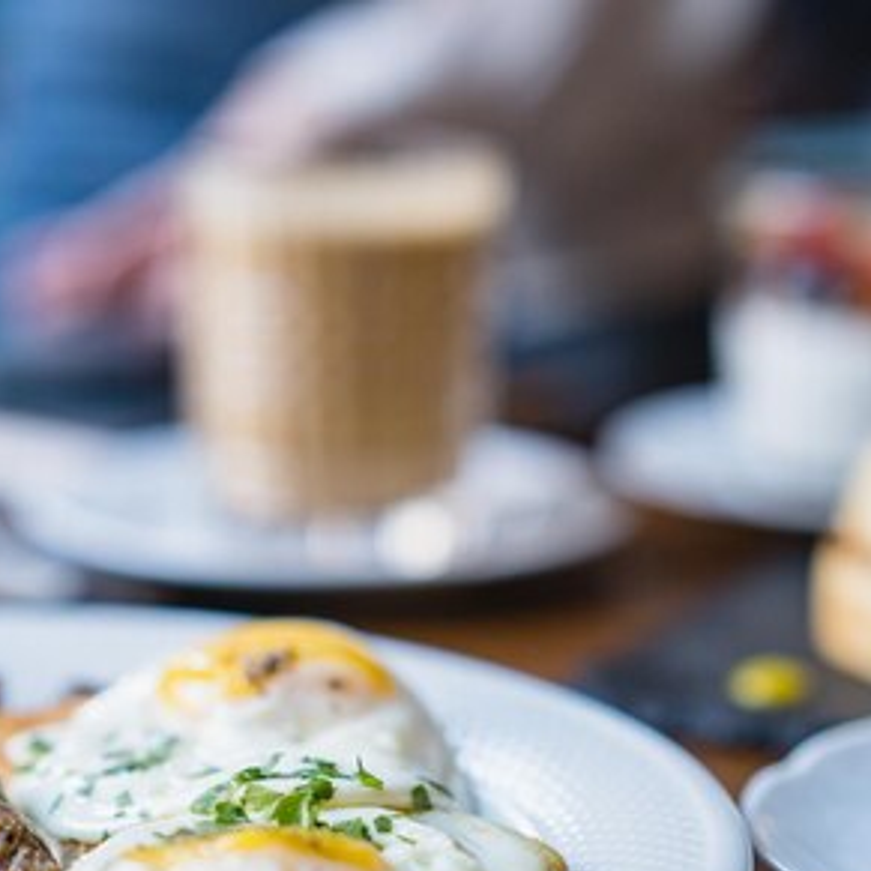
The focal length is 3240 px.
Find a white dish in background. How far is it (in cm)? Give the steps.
Position in the image: (381, 552)
Endpoints: (16, 522), (621, 522)
Size in pixels = 621 − 16 = 605 px
True size ≈ 15.9 cm
Depth = focal length × true size ÷ size in pixels = 3240 × 15.9 ÷ 605 = 85.2 cm
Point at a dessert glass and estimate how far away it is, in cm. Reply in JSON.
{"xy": [866, 312], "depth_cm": 93.5}
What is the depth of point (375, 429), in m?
0.861
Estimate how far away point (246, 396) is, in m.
0.868
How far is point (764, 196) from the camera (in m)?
0.964
